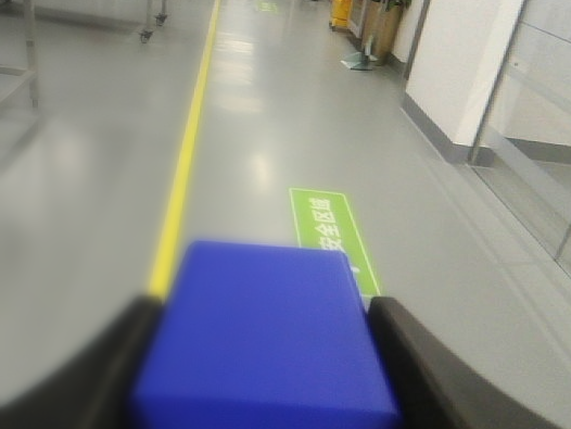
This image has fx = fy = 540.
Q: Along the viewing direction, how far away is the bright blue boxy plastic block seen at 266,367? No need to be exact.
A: 0.1 m
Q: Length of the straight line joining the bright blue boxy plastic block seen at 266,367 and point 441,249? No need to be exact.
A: 2.2 m
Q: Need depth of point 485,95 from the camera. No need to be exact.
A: 2.9 m
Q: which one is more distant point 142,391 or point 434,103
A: point 434,103
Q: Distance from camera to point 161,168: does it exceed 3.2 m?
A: no
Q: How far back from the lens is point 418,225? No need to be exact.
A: 2.4 m
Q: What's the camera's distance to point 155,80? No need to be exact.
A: 3.4 m
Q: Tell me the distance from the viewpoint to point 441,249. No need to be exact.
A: 2.2 m
